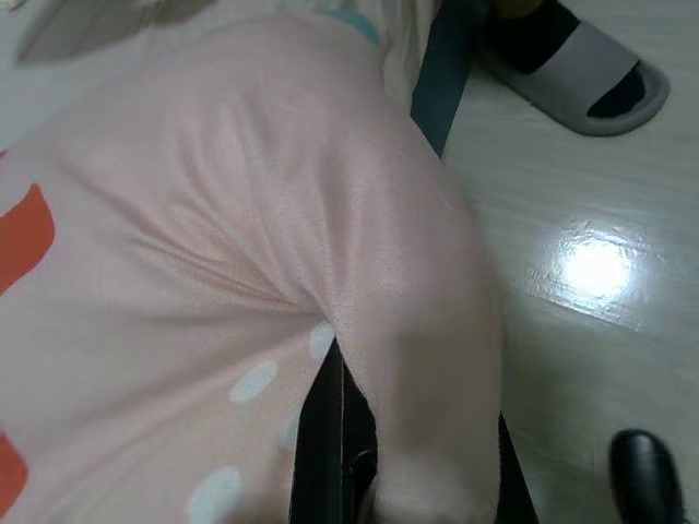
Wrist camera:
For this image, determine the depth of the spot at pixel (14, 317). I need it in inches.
5.1 in
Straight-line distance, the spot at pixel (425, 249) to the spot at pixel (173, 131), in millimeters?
92 mm
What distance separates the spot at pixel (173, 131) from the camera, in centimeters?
13.1 cm
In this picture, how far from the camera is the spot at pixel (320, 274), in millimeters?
83 mm
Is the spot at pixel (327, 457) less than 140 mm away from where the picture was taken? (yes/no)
Yes
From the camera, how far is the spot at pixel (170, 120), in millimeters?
134 mm
